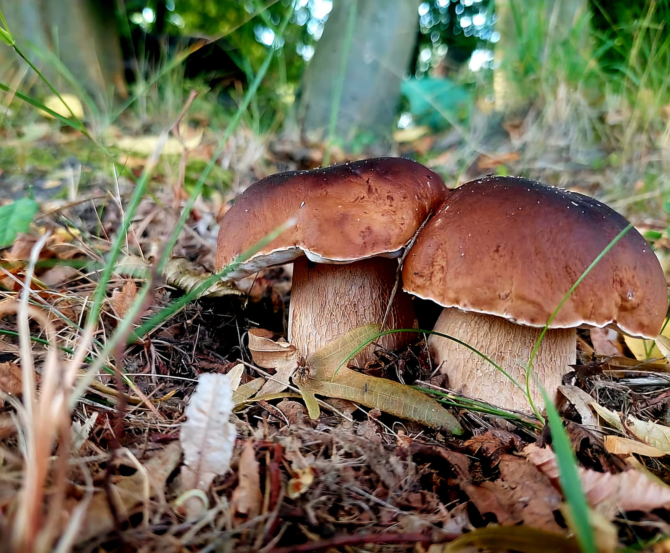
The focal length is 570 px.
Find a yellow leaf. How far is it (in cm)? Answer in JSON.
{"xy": [367, 385], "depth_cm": 22.9}
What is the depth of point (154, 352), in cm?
25.4
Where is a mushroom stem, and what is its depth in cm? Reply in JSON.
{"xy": [503, 353], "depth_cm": 24.2}
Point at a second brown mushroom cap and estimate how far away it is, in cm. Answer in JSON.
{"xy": [335, 242], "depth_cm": 22.5}
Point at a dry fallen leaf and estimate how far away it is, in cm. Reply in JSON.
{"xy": [207, 435], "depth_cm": 17.6}
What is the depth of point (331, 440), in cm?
20.1
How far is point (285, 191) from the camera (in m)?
0.240
